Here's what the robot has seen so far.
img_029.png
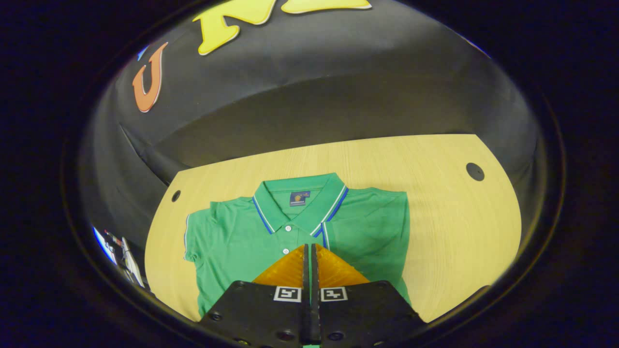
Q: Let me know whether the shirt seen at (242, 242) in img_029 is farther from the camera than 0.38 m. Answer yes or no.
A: no
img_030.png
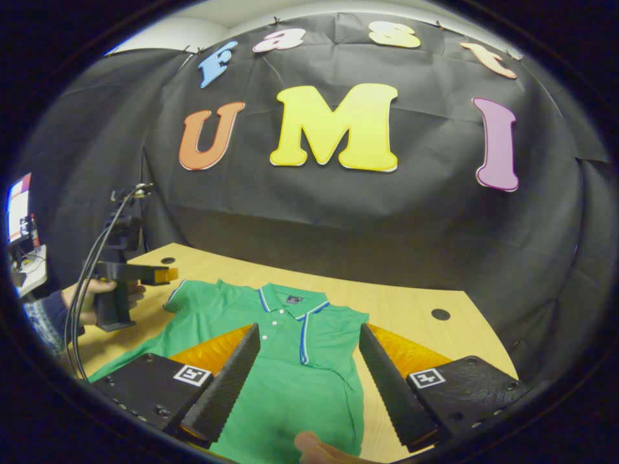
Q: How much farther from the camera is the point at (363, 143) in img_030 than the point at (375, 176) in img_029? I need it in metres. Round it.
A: 0.21
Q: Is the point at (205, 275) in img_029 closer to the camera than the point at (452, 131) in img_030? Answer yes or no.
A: yes
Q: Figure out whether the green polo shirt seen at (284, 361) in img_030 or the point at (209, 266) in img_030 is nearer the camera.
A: green polo shirt seen at (284, 361) in img_030
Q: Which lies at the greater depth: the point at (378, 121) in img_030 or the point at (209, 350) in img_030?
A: point at (378, 121) in img_030
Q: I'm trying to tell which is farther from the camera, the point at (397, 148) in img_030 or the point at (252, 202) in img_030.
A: point at (252, 202) in img_030
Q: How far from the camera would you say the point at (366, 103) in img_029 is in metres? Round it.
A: 0.24
